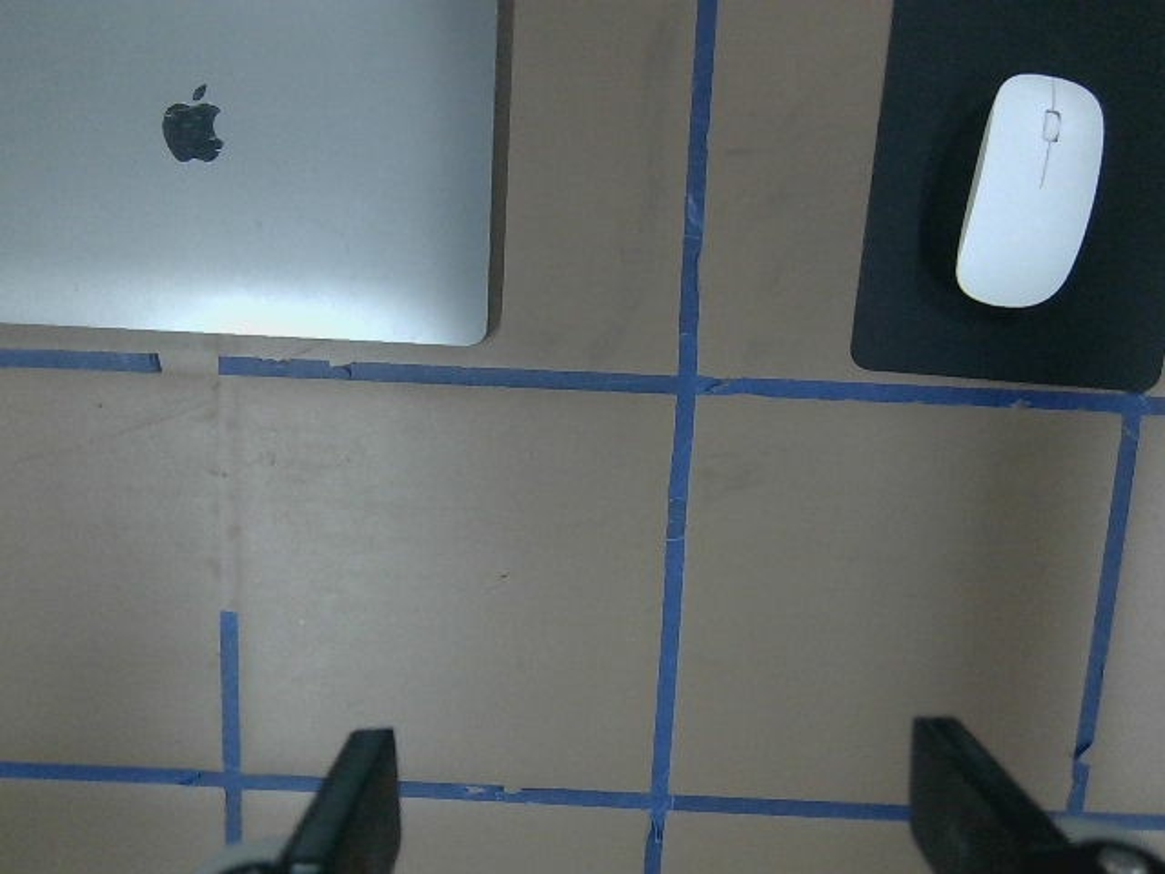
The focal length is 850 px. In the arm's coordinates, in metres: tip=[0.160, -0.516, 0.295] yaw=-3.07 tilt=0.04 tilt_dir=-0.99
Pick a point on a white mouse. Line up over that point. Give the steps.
White mouse: at (1038, 172)
Going straight down, the gripper lands at: (619, 498)
Error right in the image ≈ 0.205 m
Error up in the image ≈ 0.160 m
Image right, in the arm's axes = (cos(yaw), sin(yaw)) = (cos(-3.07), sin(-3.07)) = (-0.997, -0.072)
Image up, in the arm's axes = (-sin(yaw), cos(yaw)) = (0.072, -0.997)
Move = error right * image right + error up * image up = 0.205 * (-0.997, -0.072) + 0.160 * (0.072, -0.997) = (-0.193, -0.174) m
Goal = tip + move = (0.160, -0.516) + (-0.193, -0.174) = (-0.033, -0.690) m
Length of the move = sqrt((-0.193)^2 + (-0.174)^2) = 0.260 m
Lined up before the move (within 0.02 m)? 0.260 >= 0.02, so no
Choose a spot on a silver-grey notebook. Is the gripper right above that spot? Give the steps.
Silver-grey notebook: at (268, 168)
Going straight down, the gripper lands at: (619, 498)
Error right in the image ≈ -0.175 m
Error up in the image ≈ 0.176 m
Image right, in the arm's axes = (cos(yaw), sin(yaw)) = (cos(-3.07), sin(-3.07)) = (-0.997, -0.072)
Image up, in the arm's axes = (-sin(yaw), cos(yaw)) = (0.072, -0.997)
Move = error right * image right + error up * image up = -0.175 * (-0.997, -0.072) + 0.176 * (0.072, -0.997) = (0.187, -0.163) m
Goal = tip + move = (0.160, -0.516) + (0.187, -0.163) = (0.347, -0.679) m
Length of the move = sqrt(0.187^2 + (-0.163)^2) = 0.248 m
Lined up (within 0.02 m)? 0.248 >= 0.02, so no
